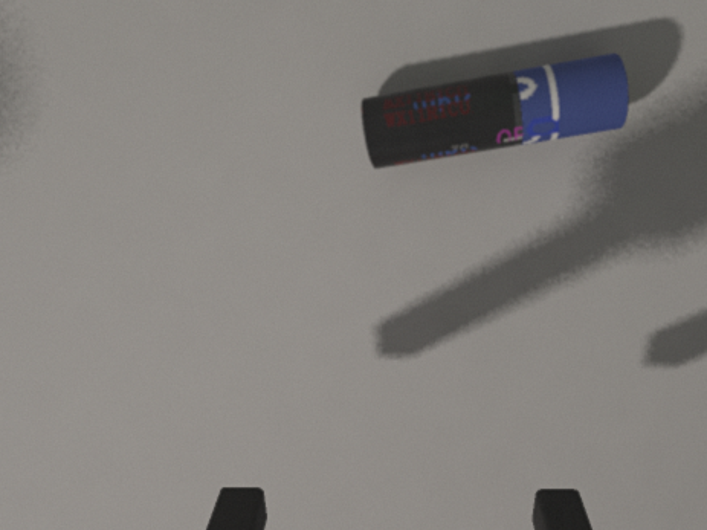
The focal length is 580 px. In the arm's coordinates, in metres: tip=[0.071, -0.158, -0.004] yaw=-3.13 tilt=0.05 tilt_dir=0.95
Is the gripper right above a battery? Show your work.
Battery: pixel (497, 112)
Going straight down, the gripper lands at: (403, 400)
Gap right in the image ~ 0.017 m
Gap up in the image ~ 0.082 m
Image right, in the arm's axes = (cos(yaw), sin(yaw)) = (cos(-3.13), sin(-3.13)) = (-1.000, -0.012)
Image up, in the arm's axes = (-sin(yaw), cos(yaw)) = (0.012, -1.000)
Move = gap right * image right + gap up * image up = 0.017 * (-1.000, -0.012) + 0.082 * (0.012, -1.000) = (-0.016, -0.082) m
New position = tip + move = (0.071, -0.158) + (-0.016, -0.082) = (0.055, -0.240) m
Length of the move = sqrt((-0.016)**2 + (-0.082)**2) = 0.084 m
Lined up (within 0.02 m)? 0.084 >= 0.02, so no
